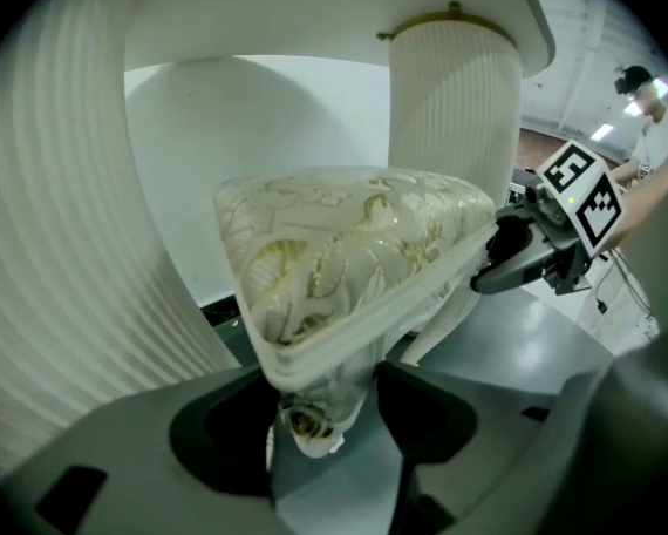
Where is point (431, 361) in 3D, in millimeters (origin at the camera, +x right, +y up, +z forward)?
(281, -266, 428)

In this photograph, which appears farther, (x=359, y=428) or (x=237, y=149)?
(x=237, y=149)

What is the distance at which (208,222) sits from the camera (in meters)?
0.41

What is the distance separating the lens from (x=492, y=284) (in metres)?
0.15

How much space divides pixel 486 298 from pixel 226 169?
1.00m

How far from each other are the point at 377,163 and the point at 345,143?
17.1 cm

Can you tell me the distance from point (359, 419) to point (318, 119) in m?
0.80

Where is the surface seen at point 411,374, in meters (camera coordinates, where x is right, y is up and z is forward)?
(0.033, -0.044, 0.063)

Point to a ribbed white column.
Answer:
(449, 108)

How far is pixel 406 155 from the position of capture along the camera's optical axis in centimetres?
30.6

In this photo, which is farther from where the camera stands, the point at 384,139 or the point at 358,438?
the point at 384,139

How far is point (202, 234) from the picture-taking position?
41.1 centimetres

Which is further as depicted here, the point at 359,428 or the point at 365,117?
the point at 365,117

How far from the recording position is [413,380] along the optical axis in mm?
59

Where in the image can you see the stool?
[355, 254]

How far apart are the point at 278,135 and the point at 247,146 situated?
3.46 inches

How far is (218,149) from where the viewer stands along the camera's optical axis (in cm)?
34.5

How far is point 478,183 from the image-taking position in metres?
0.26

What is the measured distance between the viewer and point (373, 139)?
1.876 feet
